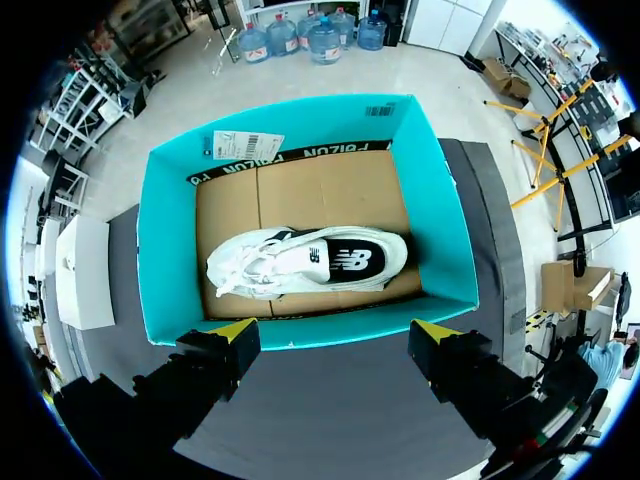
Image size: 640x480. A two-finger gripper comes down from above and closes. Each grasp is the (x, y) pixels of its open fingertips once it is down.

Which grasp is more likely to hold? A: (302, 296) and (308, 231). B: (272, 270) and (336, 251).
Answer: A

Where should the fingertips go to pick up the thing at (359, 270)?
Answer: [[300, 227], [307, 295]]

